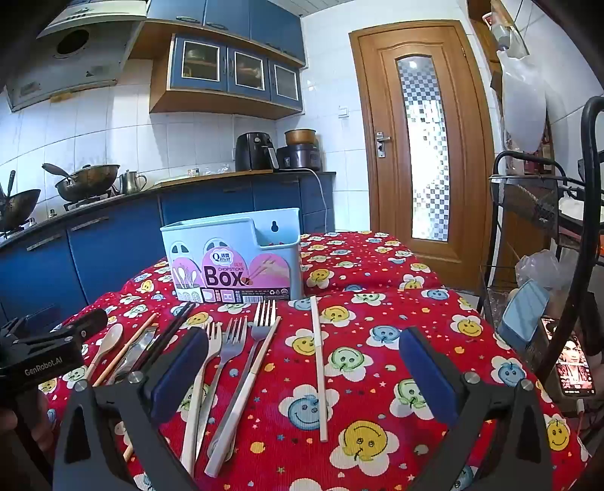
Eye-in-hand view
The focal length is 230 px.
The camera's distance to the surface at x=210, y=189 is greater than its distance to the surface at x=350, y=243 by 392 mm.
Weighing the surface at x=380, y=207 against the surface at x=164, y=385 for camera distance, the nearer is the surface at x=164, y=385.
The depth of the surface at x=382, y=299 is 255 mm.
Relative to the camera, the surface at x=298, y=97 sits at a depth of 1477 mm.
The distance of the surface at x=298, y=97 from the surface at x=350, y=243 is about 1594 mm.
